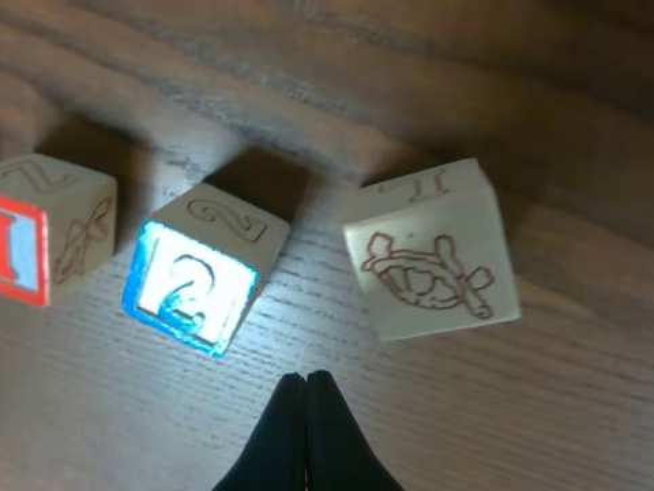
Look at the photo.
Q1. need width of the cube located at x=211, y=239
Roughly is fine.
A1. Roughly 30 mm

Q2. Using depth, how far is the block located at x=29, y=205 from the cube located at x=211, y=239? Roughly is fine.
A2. Roughly 46 mm

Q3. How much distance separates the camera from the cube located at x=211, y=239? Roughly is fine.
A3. Roughly 102 mm

